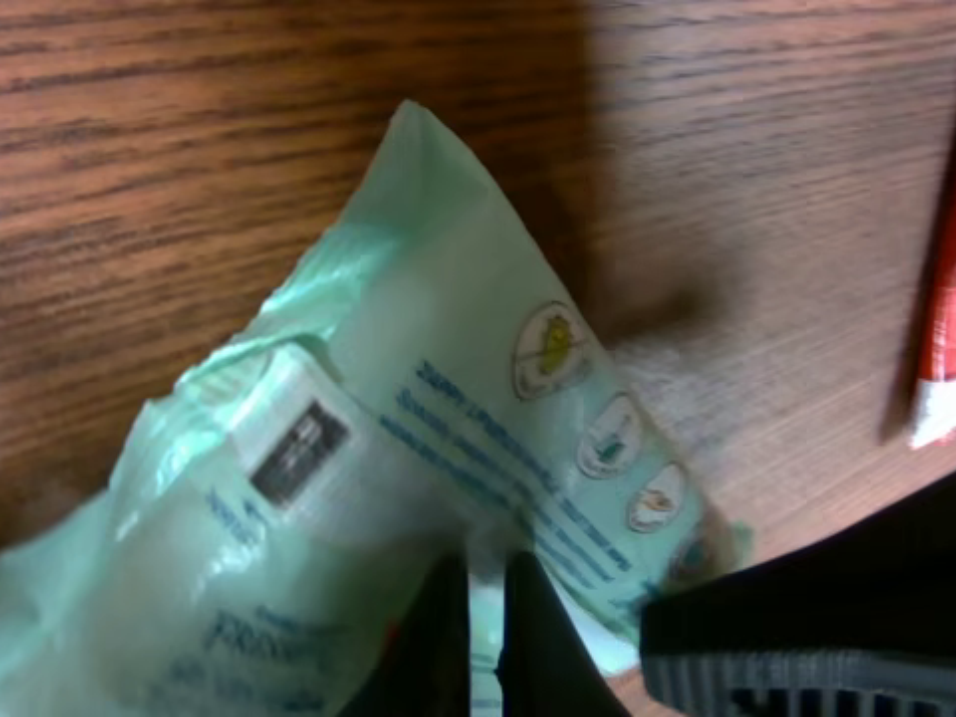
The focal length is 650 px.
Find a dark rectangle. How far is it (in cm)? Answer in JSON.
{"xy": [317, 431], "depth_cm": 7.4}
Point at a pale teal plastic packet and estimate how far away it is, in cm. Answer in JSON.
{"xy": [411, 427], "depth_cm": 7.7}
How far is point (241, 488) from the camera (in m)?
0.075
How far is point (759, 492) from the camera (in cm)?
17.6
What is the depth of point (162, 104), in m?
0.073
